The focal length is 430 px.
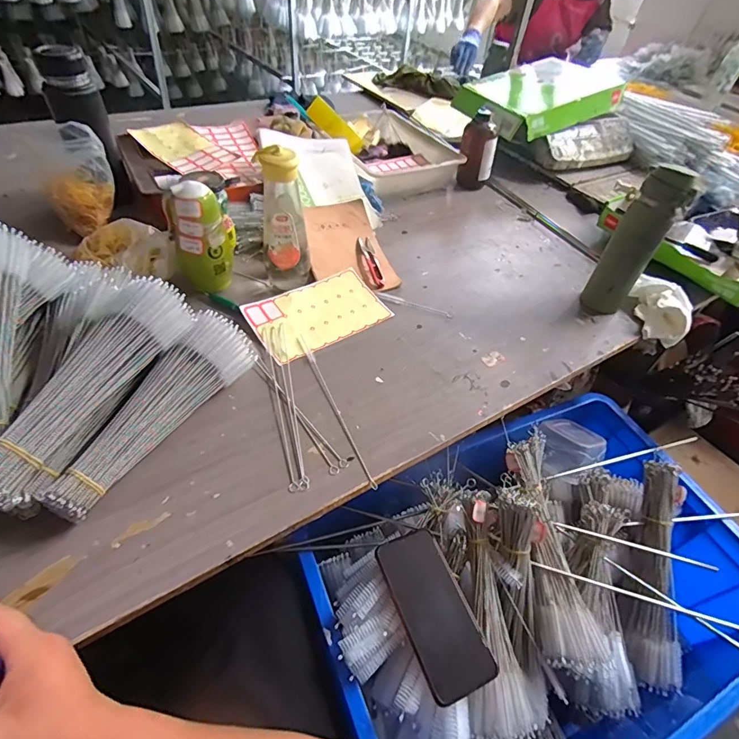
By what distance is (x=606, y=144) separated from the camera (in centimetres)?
104.1

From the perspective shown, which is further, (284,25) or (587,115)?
(284,25)

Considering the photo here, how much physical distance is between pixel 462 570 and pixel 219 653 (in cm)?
28.6

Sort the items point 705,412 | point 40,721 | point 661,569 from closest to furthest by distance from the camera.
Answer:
point 40,721
point 661,569
point 705,412

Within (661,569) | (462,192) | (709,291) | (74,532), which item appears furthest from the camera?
(462,192)

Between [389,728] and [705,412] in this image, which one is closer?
[389,728]

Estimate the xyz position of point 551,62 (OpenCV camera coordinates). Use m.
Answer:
(0.516, -0.872, 1.231)

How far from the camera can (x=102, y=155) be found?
688 mm

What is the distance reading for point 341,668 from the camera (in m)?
0.46

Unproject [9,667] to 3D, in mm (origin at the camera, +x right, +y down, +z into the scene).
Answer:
(-225, 187, 272)

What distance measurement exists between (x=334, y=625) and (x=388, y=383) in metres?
0.29

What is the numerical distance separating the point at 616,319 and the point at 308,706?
0.68m

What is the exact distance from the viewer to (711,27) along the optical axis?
1.76m

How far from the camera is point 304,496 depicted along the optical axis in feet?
1.51

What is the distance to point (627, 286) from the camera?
26.60 inches

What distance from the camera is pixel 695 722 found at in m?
0.47

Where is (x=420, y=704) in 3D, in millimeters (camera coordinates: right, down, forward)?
(52, 345, 446)

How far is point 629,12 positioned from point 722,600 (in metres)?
2.52

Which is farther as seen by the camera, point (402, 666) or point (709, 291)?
point (709, 291)

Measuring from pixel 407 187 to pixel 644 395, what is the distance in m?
0.77

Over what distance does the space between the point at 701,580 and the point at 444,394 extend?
0.53 m

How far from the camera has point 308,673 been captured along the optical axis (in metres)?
0.46

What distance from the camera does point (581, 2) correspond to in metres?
1.59
